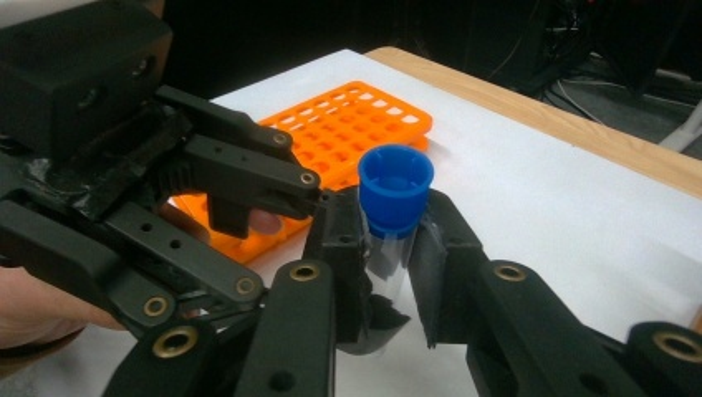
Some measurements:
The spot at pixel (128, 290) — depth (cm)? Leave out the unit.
9.9
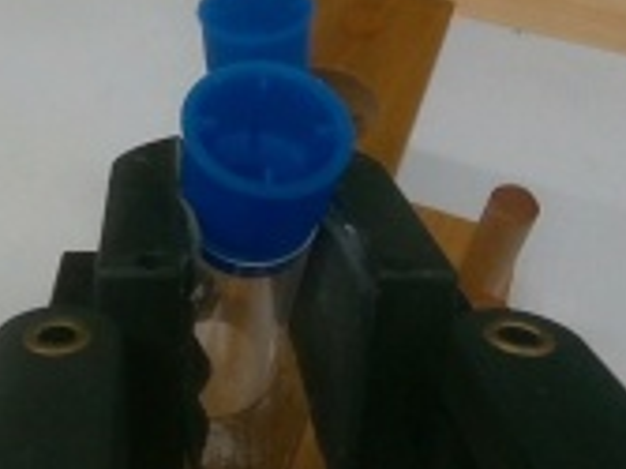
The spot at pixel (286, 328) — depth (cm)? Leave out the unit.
9.6
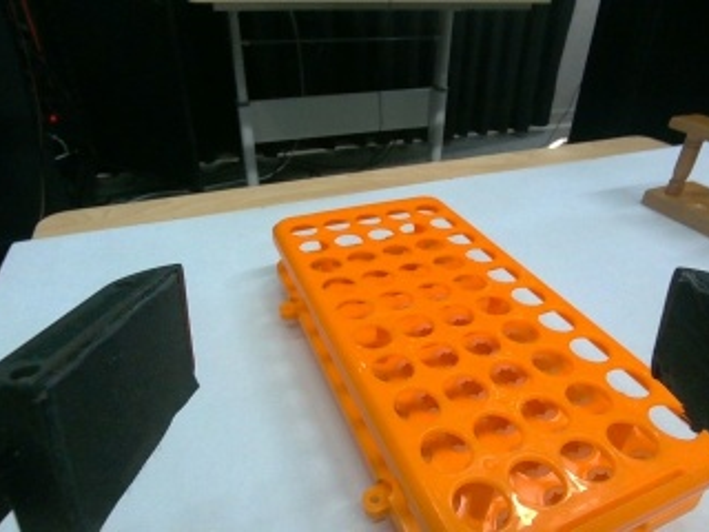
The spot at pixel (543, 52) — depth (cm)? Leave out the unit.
241.2
